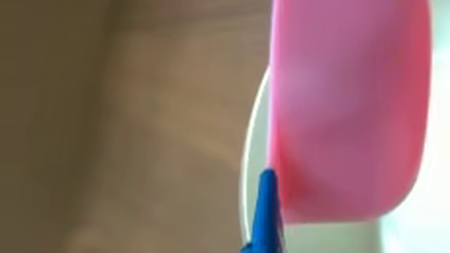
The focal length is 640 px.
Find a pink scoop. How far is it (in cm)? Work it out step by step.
Location: (351, 28)
Edge pixels: (271, 74), (430, 78)
Size in pixels = √((430 - 271)² + (78 - 74)²) = 159 px
Real size ≈ 3.4 cm
Depth = focal length × real size / size in pixels = 640 × 3.4 / 159 = 13.7 cm
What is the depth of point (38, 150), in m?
0.946
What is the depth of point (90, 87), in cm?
95.6
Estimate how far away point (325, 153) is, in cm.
13.6
